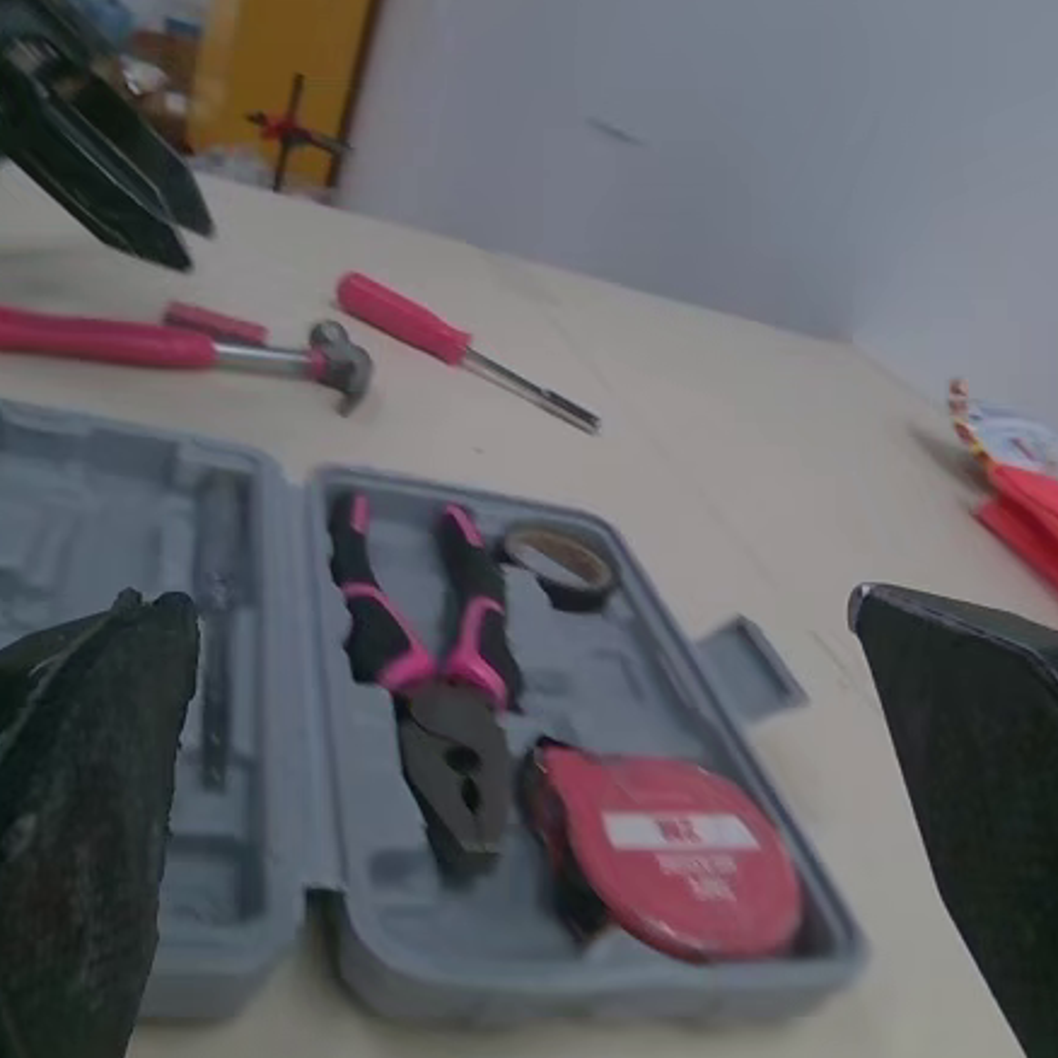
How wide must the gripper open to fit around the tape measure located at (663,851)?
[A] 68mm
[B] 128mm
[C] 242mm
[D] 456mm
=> [A]
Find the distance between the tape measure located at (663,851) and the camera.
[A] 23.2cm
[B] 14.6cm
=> [A]
